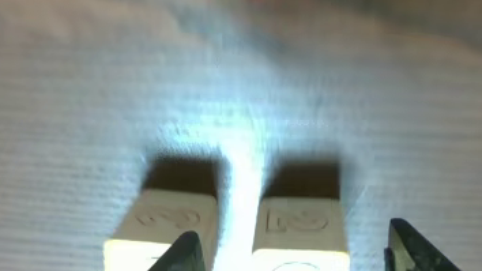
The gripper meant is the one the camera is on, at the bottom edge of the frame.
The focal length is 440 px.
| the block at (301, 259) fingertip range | 4.2 centimetres |
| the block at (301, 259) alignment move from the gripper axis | right by 0.6 centimetres and down by 2.8 centimetres |
